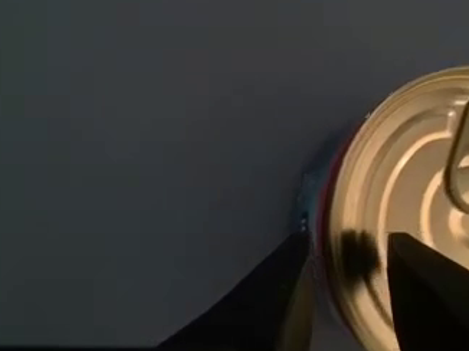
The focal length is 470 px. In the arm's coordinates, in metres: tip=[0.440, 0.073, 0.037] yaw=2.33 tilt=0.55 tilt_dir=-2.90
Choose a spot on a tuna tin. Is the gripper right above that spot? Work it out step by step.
Tuna tin: pixel (465, 169)
Spot straight below the gripper: (350, 252)
Offset right in the image: about 0.032 m
Offset up in the image: about 0.021 m
Image right, in the arm's axes = (cos(yaw), sin(yaw)) = (cos(2.33), sin(2.33)) = (-0.688, 0.725)
Image up, in the arm's axes = (-sin(yaw), cos(yaw)) = (-0.725, -0.688)
Move = offset right * image right + offset up * image up = 0.032 * (-0.688, 0.725) + 0.021 * (-0.725, -0.688) = (-0.037, 0.009) m
Goal = tip + move = (0.440, 0.073) + (-0.037, 0.009) = (0.403, 0.082) m
Length of the move = sqrt((-0.037)^2 + 0.009^2) = 0.038 m
Lined up (within 0.02 m)? 0.038 >= 0.02, so no
